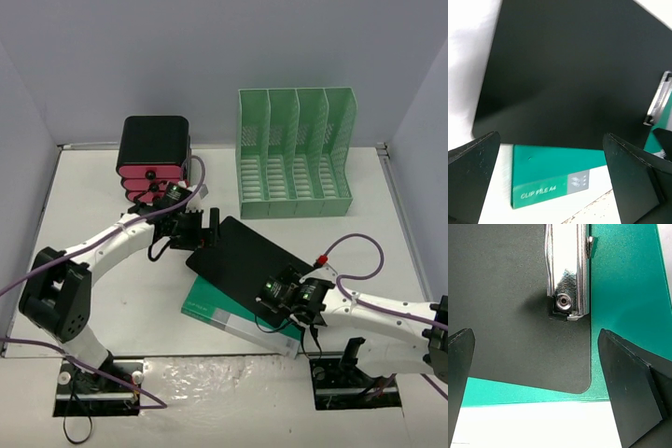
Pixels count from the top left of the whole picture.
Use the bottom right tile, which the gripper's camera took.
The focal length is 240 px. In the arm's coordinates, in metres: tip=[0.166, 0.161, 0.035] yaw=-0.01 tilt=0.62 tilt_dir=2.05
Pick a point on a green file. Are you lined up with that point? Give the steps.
Green file: at (624, 265)
Going straight down, the gripper lands at: (548, 318)
Offset right in the picture: about 0.048 m
Offset up in the picture: about 0.039 m
Picture right, in the arm's axes = (cos(yaw), sin(yaw)) = (cos(-0.01), sin(-0.01)) = (1.000, -0.010)
Picture up, in the arm's axes = (-sin(yaw), cos(yaw)) = (0.010, 1.000)
Move = offset right * picture right + offset up * picture up = 0.048 * (1.000, -0.010) + 0.039 * (0.010, 1.000) = (0.048, 0.039) m
Goal = tip + move = (0.166, 0.161) + (0.048, 0.039) = (0.214, 0.200) m
Distance to move = sqrt(0.048^2 + 0.039^2) = 0.062 m
Lined up (within 0.02 m)? 0.062 >= 0.02, so no
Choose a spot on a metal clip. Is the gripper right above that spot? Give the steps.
Metal clip: at (566, 244)
Going straight down, the gripper lands at: (548, 318)
Offset right in the picture: about 0.011 m
Offset up in the picture: about 0.053 m
Picture right, in the arm's axes = (cos(yaw), sin(yaw)) = (cos(-0.01), sin(-0.01)) = (1.000, -0.010)
Picture up, in the arm's axes = (-sin(yaw), cos(yaw)) = (0.010, 1.000)
Move = offset right * picture right + offset up * picture up = 0.011 * (1.000, -0.010) + 0.053 * (0.010, 1.000) = (0.012, 0.053) m
Goal = tip + move = (0.166, 0.161) + (0.012, 0.053) = (0.178, 0.214) m
Distance to move = sqrt(0.012^2 + 0.053^2) = 0.054 m
Lined up (within 0.02 m)? 0.054 >= 0.02, so no
